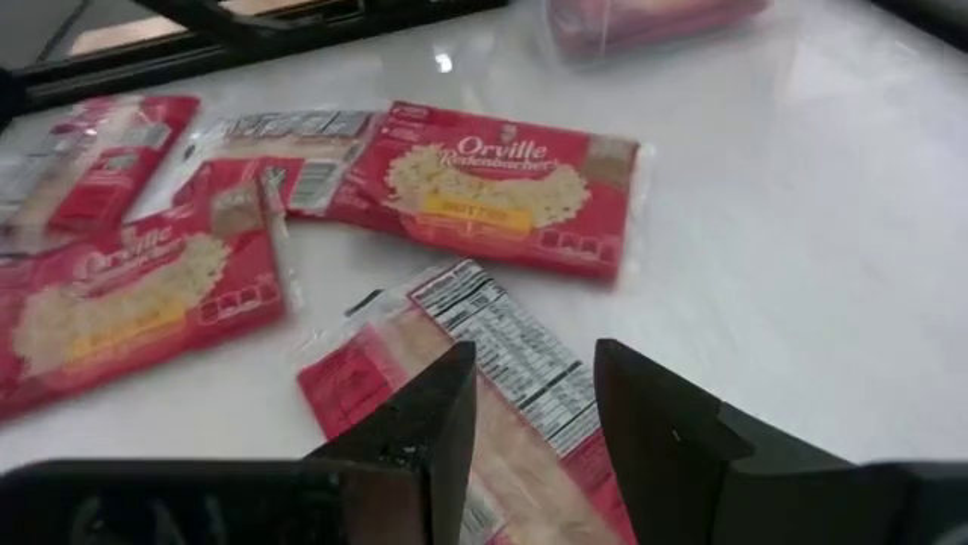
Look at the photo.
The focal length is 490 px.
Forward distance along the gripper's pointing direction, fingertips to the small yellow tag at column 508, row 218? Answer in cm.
About 15.1 centimetres, forward only.
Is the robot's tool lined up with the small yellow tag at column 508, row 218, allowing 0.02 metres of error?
yes
